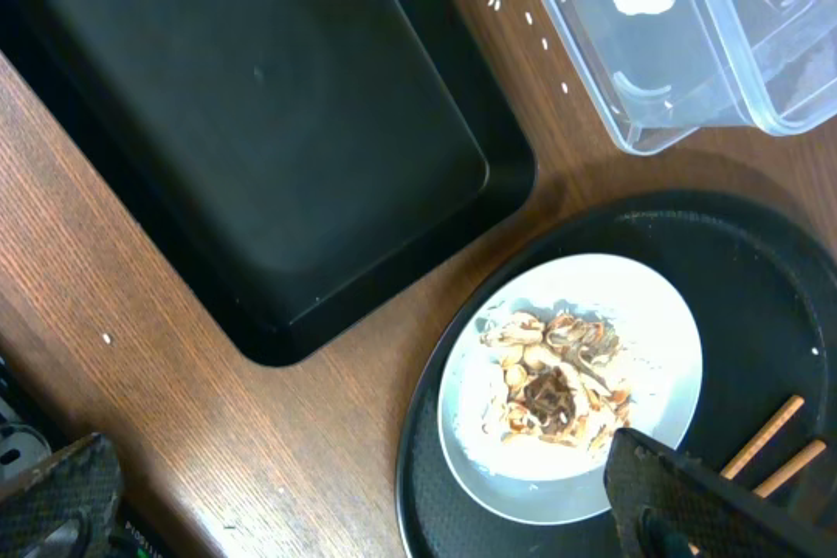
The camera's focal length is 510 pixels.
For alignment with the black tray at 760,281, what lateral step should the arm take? 281 millimeters right.
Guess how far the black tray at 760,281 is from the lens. 357 millimeters.
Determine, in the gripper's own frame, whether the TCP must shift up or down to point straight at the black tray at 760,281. Down.
